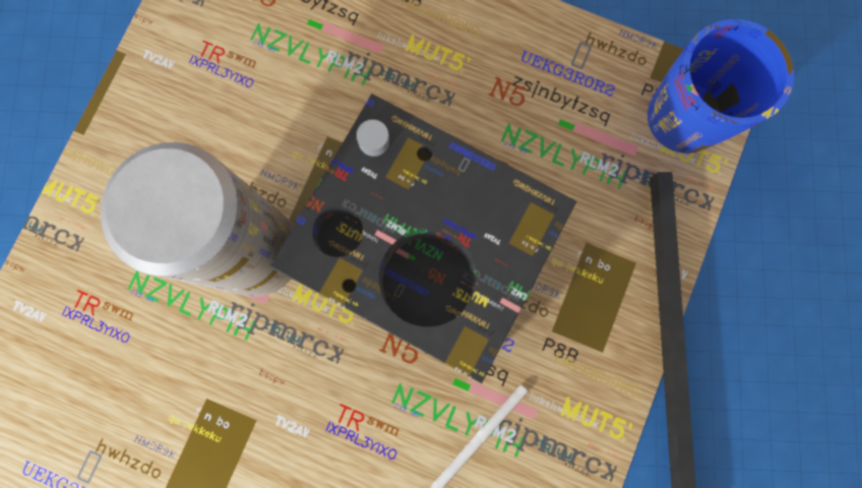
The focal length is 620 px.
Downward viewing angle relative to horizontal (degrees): 82°
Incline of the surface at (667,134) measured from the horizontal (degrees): 84°
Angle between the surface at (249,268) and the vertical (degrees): 0°
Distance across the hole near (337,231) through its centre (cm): 2.4 cm
